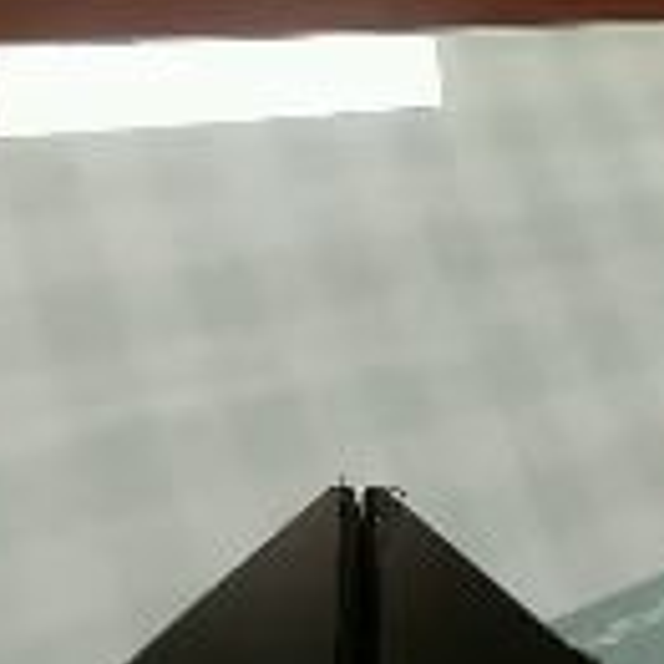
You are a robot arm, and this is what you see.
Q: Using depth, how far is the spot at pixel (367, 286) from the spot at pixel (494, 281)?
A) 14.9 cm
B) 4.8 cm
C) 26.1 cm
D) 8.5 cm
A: D)
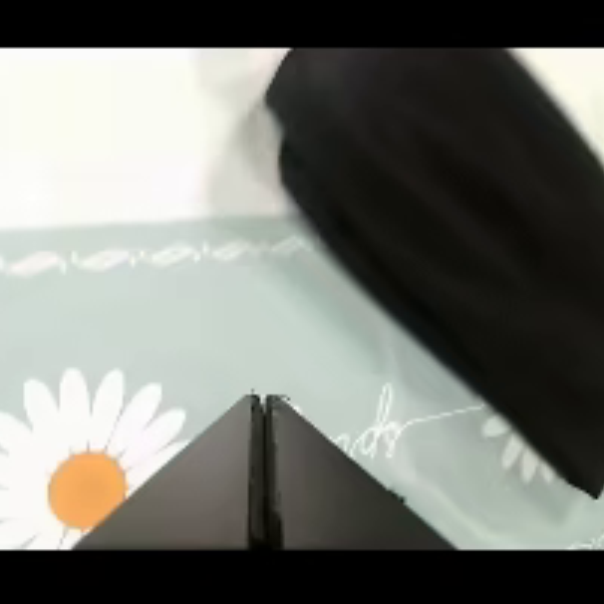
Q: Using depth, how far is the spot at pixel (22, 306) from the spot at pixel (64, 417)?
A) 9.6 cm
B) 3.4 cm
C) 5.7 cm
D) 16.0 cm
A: C)
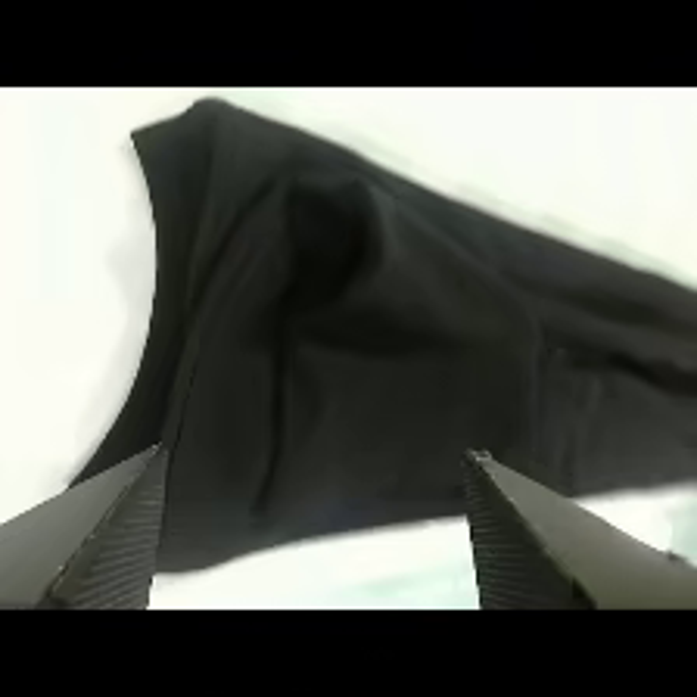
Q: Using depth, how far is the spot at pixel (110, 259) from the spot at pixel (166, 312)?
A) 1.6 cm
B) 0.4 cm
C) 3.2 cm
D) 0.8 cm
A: C)
